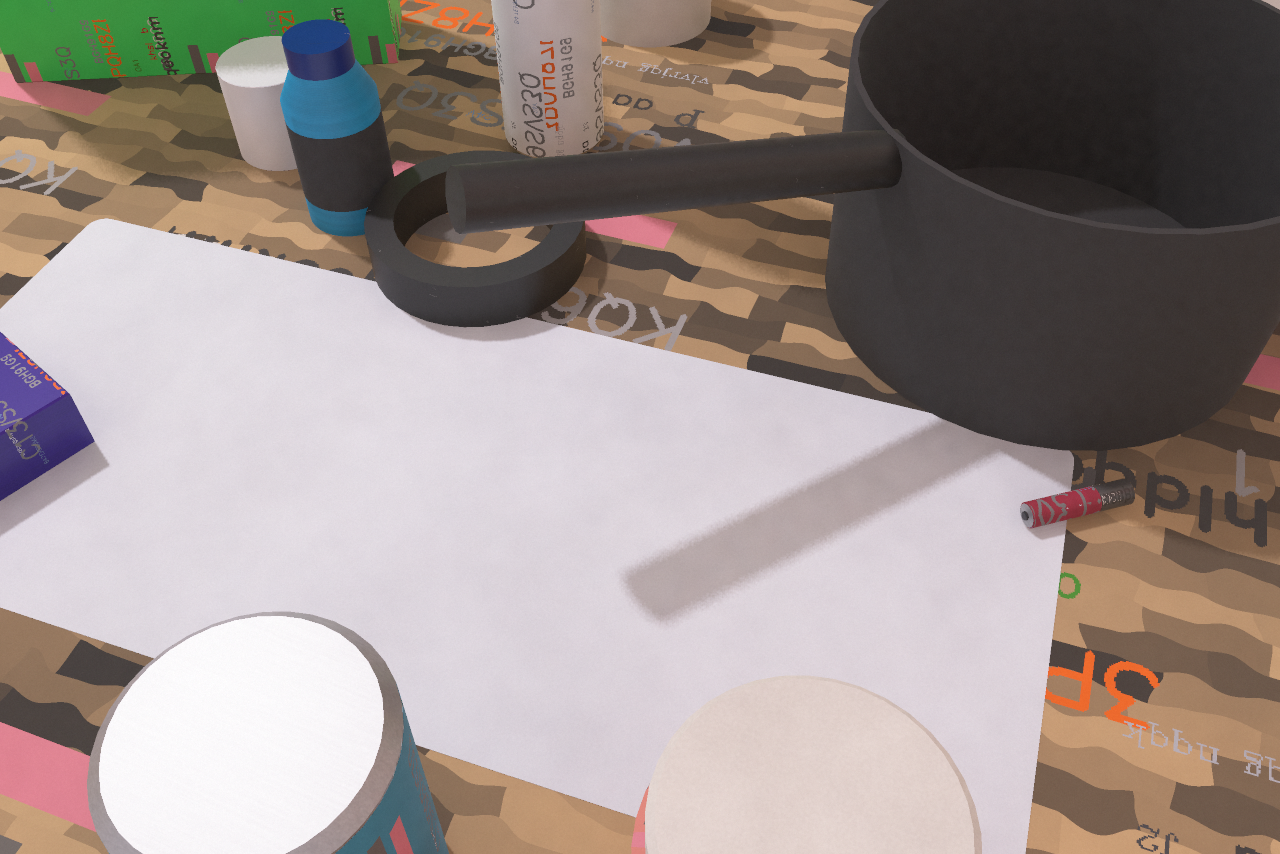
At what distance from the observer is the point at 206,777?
271 mm

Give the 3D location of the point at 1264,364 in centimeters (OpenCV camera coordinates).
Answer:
(27.5, -2.8, 51.6)

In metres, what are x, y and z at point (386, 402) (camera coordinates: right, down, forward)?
(-0.108, -0.010, 0.502)

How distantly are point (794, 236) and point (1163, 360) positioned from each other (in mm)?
193

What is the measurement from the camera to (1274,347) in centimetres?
52.3

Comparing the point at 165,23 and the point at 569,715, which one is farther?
the point at 165,23

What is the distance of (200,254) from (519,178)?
0.856 feet

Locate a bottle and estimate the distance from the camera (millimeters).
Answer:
[333, 126], 531 millimeters

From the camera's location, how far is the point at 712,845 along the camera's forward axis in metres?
0.238

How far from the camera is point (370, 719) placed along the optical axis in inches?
11.07

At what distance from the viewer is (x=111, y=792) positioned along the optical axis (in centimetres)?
26.9

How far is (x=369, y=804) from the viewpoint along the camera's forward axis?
270 mm

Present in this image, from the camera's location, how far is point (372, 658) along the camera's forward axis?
0.294 meters

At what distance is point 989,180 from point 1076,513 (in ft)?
0.711

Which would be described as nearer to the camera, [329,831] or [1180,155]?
[329,831]

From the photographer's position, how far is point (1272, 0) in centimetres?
228.6

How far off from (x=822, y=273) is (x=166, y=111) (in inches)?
14.80

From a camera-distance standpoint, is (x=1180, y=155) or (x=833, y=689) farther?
(x=1180, y=155)
